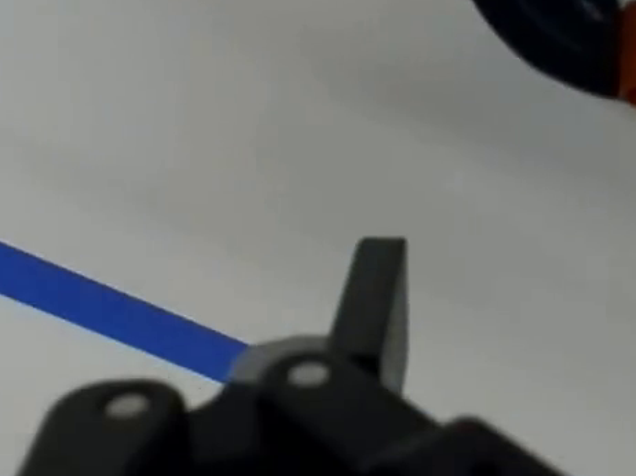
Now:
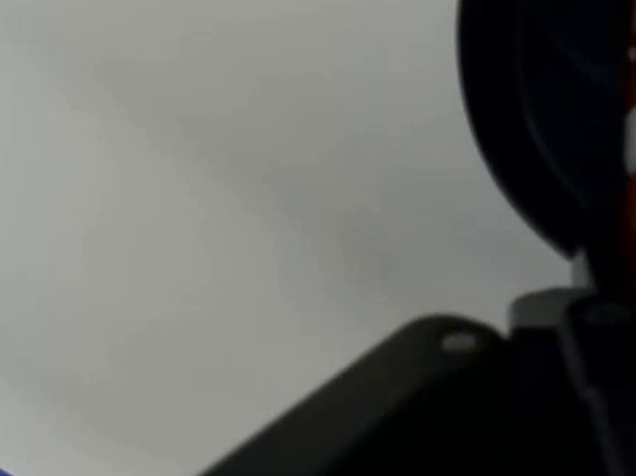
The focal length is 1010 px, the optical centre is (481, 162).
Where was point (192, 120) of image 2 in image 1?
[307, 24]
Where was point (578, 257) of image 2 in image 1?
on the gripper
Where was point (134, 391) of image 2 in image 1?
[296, 242]
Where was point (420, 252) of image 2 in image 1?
[497, 98]
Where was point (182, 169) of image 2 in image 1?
[305, 64]
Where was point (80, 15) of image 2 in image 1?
out of view
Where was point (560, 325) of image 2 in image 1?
on the gripper
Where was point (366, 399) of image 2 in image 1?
on the gripper
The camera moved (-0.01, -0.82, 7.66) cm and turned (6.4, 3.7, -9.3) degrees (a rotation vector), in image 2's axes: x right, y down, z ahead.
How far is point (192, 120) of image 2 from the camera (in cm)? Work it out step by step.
In image 1: (307, 24)
Lens distortion: small
Corrected for the turn = (307, 24) rotated by (-6.4, -3.7, 9.3) degrees = (257, 105)
Parallax in x = 257 - 192 = 65 px
Pixels from centre = 257 - 481 = -224 px
Depth = (focal length * move right - pixels from centre * move ahead) / parallax = (1010 * (-0.01) - (-224) * 7.66) / 65 = (-10.1 - (-1715.84)) / 65 = 1705.74 / 65 = 26.2 cm
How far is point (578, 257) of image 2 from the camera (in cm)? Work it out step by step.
In image 1: it moves with the camera, so can't triangulate
Estimated depth: about 15.3 cm
